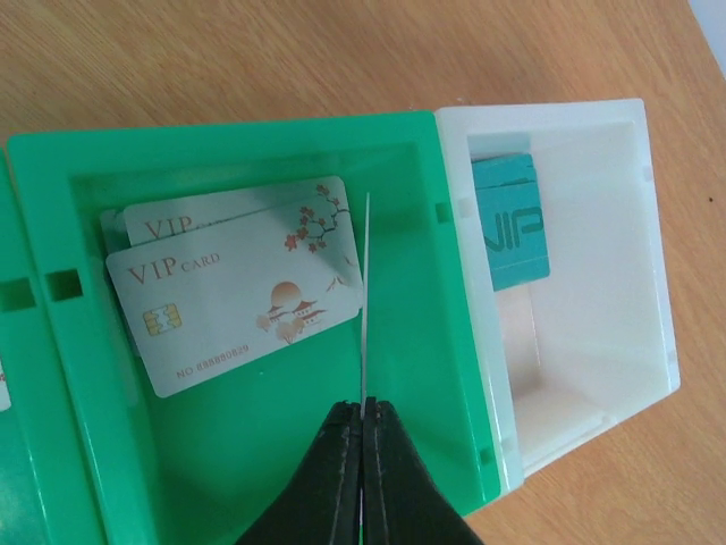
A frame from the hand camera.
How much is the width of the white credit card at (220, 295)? It's about 53 mm across.
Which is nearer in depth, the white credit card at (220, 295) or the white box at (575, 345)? The white credit card, it seems.
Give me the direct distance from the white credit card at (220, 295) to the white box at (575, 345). Approximately 199 mm.
